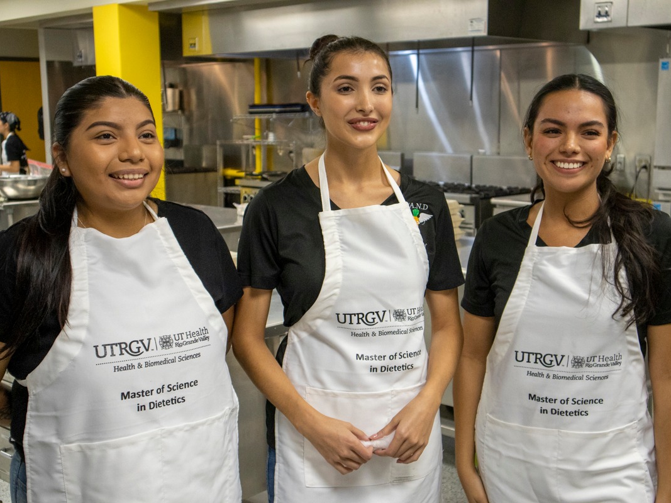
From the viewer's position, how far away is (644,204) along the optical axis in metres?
1.44

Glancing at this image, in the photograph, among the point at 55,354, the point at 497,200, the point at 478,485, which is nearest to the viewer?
the point at 55,354

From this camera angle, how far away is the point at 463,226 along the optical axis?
4.87 meters

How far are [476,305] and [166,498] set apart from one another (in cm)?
71

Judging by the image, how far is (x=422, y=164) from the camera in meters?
5.87

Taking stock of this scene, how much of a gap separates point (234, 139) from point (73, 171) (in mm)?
6045

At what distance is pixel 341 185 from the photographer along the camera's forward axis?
153cm

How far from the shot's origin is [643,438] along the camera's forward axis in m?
1.44

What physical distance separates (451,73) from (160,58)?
2781mm

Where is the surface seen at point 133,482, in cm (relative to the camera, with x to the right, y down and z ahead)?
(-35, 40, 132)

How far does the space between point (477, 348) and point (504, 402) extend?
0.43ft

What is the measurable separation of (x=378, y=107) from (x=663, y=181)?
10.7 feet

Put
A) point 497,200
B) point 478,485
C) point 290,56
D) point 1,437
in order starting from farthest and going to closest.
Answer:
point 290,56, point 497,200, point 1,437, point 478,485

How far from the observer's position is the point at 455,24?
4441 mm

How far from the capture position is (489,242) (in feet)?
5.03

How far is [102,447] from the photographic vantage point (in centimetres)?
130

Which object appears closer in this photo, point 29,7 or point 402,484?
point 402,484

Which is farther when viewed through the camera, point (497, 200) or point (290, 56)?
point (290, 56)

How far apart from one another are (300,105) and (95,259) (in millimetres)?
5095

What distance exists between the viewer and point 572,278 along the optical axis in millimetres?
1440

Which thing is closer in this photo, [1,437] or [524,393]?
[524,393]

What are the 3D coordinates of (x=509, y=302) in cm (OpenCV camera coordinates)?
(34, 10, 147)

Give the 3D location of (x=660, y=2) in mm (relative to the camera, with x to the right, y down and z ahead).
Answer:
(1528, -1169, 3535)
